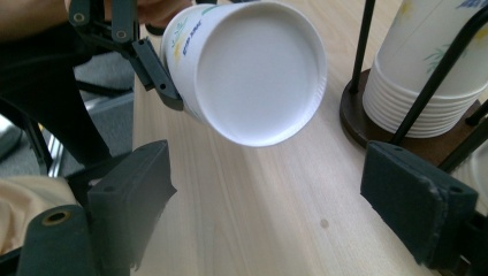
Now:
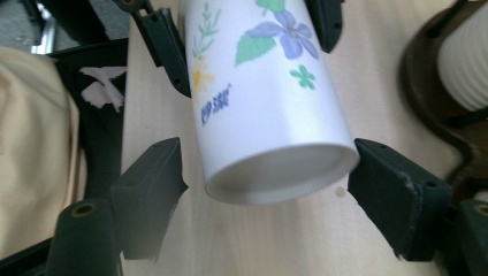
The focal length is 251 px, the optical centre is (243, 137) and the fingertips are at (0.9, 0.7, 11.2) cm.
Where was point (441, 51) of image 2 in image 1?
[363, 100]
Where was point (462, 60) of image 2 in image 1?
[374, 102]
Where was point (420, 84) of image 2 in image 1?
[357, 124]
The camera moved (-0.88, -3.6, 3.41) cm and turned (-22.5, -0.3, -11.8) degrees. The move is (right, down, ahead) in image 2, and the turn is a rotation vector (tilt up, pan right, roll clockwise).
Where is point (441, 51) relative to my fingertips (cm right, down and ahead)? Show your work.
In image 1: (363, 100)
Lens distortion: small
With the camera's turn undone = (363, 100) rotated by (22.5, 0.3, 11.8) degrees = (397, 19)
Shift in x = 397 - 441 = -44 px
Pixels from centre = 397 - 243 = 154 px
Depth = (focal length * move right - pixels from centre * move ahead) / shift = (251 * (-0.88) - 154 * 3.41) / (-44) = (-220.88 - 525.14) / (-44) = -746.02 / (-44) = 17.0 cm
Right of the camera: about 13.6 cm
Down from the camera: about -5.9 cm
From the fingertips = (right, down, depth) - fingertips = (13.6, -5.9, 17.0) - (0.9, 0.7, 11.2) = (12.7, -6.6, 5.8) cm
Between the fingers? no
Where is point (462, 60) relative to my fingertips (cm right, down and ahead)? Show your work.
In image 1: (374, 102)
Lens distortion: small
With the camera's turn undone = (374, 102) rotated by (22.5, 0.3, 11.8) degrees = (408, 24)
Shift in x = 408 - 462 = -54 px
Pixels from centre = 408 - 243 = 165 px
Depth = (focal length * move right - pixels from centre * move ahead) / shift = (251 * (-0.88) - 165 * 3.41) / (-54) = (-220.88 - 562.65) / (-54) = -783.53 / (-54) = 14.5 cm
Right of the camera: about 12.8 cm
Down from the camera: about -4.5 cm
From the fingertips = (right, down, depth) - fingertips = (12.8, -4.5, 14.5) - (0.9, 0.7, 11.2) = (11.9, -5.2, 3.3) cm
Between the fingers? no
